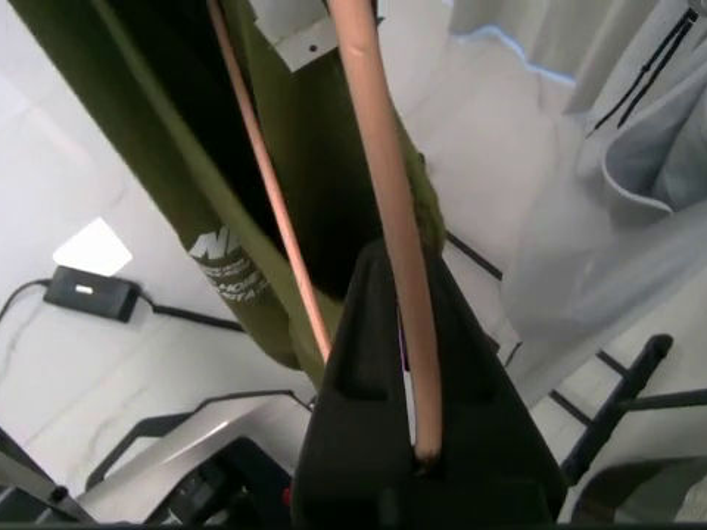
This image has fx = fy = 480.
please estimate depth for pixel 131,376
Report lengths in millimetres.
1093 mm or so.
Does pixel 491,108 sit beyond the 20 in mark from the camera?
yep
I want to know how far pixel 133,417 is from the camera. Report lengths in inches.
Its depth is about 41.7 in.
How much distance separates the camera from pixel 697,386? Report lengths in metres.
Looks like 1.040 m.
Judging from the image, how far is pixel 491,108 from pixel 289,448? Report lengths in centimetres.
About 102.9 cm apart.
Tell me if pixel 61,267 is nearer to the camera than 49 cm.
nope
